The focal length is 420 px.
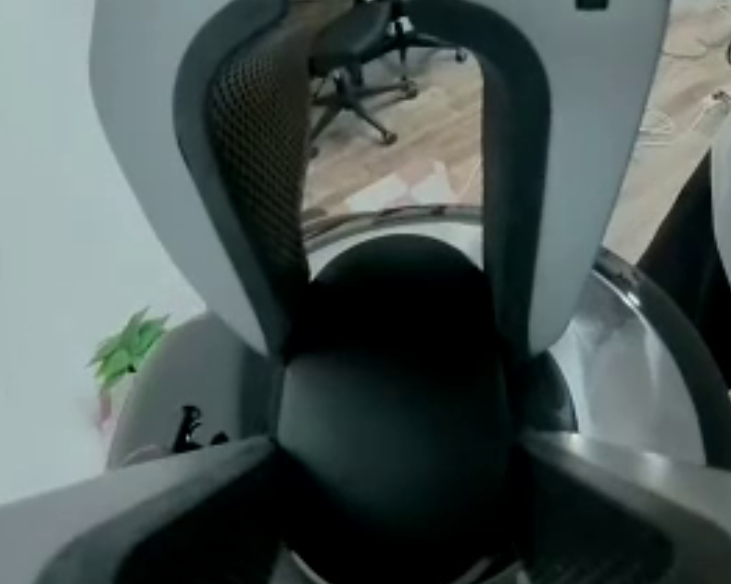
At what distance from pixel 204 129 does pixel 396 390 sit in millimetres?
70

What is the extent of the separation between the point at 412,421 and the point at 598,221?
6.4 centimetres

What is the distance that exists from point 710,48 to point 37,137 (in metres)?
3.00

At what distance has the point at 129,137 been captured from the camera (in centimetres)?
9.0

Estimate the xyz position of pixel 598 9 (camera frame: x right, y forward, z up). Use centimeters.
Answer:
(4.4, 6.2, 5.2)

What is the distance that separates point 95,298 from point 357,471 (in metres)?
0.77

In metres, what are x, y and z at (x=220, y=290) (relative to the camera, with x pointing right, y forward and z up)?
(-0.039, 0.110, 0.000)

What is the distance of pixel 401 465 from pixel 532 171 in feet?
0.22

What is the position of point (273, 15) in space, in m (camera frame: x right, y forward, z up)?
(-0.019, 0.070, 0.054)

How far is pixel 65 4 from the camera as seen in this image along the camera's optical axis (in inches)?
41.99

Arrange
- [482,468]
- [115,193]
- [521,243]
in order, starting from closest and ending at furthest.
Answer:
[482,468], [521,243], [115,193]

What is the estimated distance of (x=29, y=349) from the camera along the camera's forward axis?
463 millimetres

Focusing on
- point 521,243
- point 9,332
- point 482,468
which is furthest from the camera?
point 9,332

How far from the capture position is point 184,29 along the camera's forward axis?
7.3cm

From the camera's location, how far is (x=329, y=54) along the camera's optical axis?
1.49m

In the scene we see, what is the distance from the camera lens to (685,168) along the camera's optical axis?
141.3 centimetres

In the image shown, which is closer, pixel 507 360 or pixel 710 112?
pixel 507 360

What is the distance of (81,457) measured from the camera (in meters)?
0.46

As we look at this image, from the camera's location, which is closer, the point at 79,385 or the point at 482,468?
the point at 482,468

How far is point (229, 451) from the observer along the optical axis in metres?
0.07

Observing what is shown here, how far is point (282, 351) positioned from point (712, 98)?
241.6 cm

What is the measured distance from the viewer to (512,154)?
0.09 meters

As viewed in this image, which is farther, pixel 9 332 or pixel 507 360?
pixel 9 332
